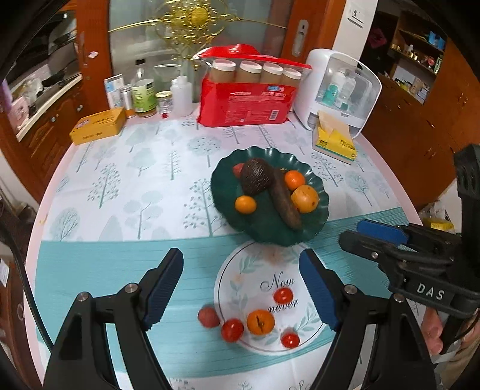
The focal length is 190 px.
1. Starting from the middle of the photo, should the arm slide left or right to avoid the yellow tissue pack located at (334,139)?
Left
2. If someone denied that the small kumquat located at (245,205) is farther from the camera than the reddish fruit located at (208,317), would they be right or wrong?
Wrong
